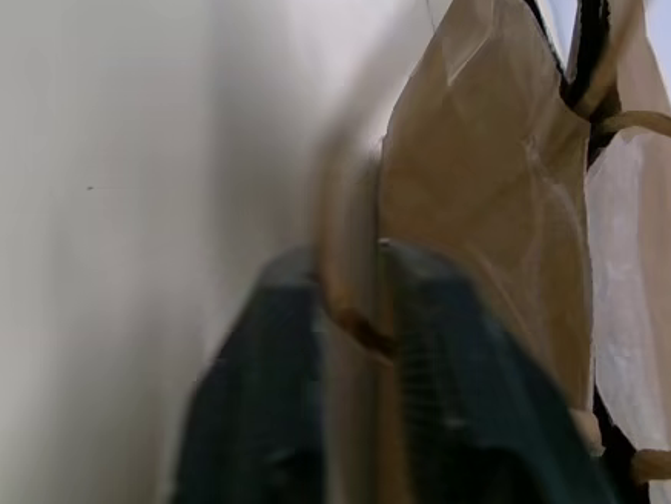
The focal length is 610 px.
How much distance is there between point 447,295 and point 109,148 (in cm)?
9.8

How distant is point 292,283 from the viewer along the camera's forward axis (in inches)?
3.19

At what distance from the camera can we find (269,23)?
0.728 feet

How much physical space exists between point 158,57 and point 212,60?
0.080 ft

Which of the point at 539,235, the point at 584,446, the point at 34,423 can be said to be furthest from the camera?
the point at 539,235

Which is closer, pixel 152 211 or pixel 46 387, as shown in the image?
pixel 46 387

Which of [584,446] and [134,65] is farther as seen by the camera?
[134,65]

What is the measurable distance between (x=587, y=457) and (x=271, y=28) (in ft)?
0.64

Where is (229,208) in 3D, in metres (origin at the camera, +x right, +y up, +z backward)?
(-0.031, 0.013, -0.174)

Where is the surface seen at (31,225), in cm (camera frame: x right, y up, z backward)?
(-6.2, 0.5, -11.9)

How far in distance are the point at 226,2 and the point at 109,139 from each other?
0.283 feet

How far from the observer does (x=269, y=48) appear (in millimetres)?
217

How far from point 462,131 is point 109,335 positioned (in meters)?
0.11

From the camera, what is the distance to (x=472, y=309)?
77 mm

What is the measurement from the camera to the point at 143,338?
0.441 feet

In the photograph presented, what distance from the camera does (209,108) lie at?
17.9cm

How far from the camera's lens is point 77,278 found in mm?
124

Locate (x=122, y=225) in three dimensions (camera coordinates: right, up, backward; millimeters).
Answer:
(-50, 6, -139)

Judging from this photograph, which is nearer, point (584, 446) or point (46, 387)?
point (584, 446)

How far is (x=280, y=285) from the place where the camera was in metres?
0.08

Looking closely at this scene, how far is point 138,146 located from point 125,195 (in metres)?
0.02

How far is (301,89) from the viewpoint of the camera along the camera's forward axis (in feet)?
0.74

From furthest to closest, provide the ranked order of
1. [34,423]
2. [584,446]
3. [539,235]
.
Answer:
[539,235] > [34,423] > [584,446]
